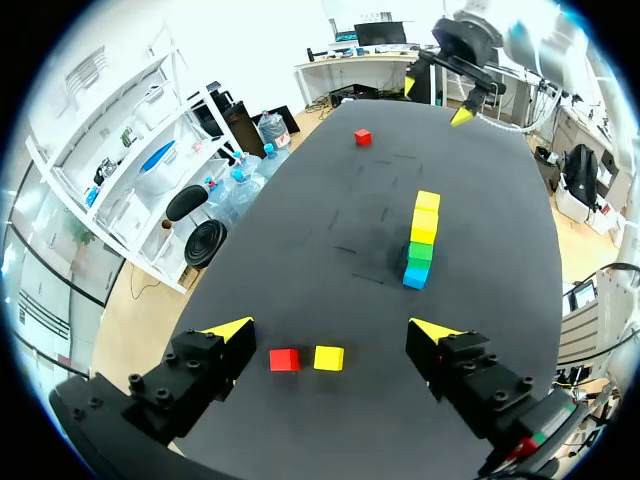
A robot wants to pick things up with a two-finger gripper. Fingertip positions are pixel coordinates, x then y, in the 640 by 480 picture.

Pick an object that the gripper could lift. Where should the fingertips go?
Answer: [[285, 384], [286, 336]]

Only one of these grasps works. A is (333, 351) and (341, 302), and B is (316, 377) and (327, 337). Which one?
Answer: B

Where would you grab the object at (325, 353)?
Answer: [[312, 357], [351, 359]]

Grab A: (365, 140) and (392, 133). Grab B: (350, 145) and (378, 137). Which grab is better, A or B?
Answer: B

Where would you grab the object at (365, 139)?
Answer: [[349, 140], [377, 141]]

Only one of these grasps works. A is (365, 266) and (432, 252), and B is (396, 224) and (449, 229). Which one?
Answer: B

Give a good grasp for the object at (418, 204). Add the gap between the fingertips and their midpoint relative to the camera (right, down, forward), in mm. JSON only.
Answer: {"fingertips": [[403, 233], [440, 239]], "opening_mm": 52, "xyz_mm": [120, -11, 255]}

